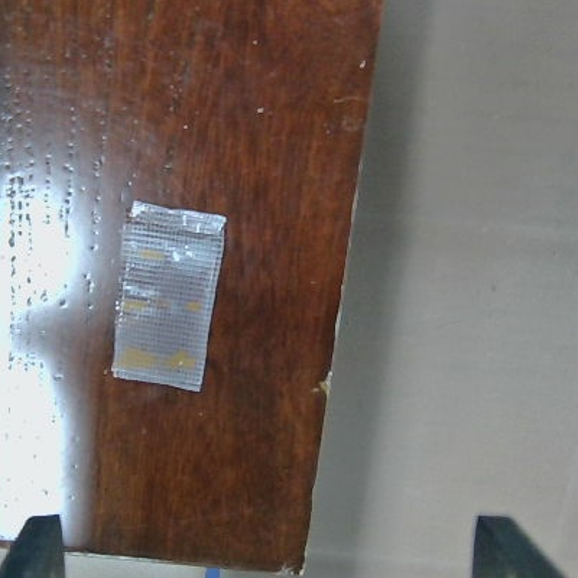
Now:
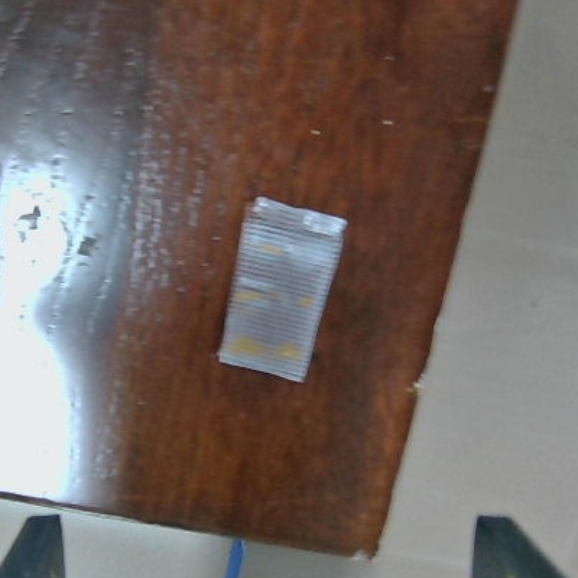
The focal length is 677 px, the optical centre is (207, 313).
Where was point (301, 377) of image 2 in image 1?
[197, 386]
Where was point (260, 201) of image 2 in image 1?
[136, 205]
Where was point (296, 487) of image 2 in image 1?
[212, 503]
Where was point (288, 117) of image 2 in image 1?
[153, 114]
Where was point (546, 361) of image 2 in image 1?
[512, 347]
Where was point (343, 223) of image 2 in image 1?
[223, 220]
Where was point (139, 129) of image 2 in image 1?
[2, 140]
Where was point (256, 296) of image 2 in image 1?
[142, 305]
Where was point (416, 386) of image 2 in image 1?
[323, 385]
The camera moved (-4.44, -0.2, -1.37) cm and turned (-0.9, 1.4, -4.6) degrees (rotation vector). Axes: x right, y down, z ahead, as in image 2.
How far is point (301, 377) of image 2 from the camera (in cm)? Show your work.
Same point in image 1: (197, 386)
Lens distortion: small
Without the rotation = (197, 386) rotated by (0.9, -1.4, 4.6) degrees = (175, 374)
Parallax in x = 175 − 301 = -126 px
Pixels from centre = 175 − 207 = -32 px
Depth = (focal length × move right − pixels from centre × move ahead) ÷ parallax = (677 × (-4.44) − (-32) × (-1.37)) ÷ (-126) = (-3005.88 − 43.84) ÷ (-126) = -3049.72 ÷ (-126) = 24.2 cm
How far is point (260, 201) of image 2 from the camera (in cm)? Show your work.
Same point in image 1: (136, 205)
Lens distortion: small
Without the rotation = (136, 205) rotated by (0.9, -1.4, 4.6) degrees = (128, 188)
Parallax in x = 128 − 260 = -132 px
Pixels from centre = 128 − 207 = -79 px
Depth = (focal length × move right − pixels from centre × move ahead) ÷ parallax = (677 × (-4.44) − (-79) × (-1.37)) ÷ (-132) = (-3005.88 − 108.23) ÷ (-132) = -3114.11 ÷ (-132) = 23.6 cm
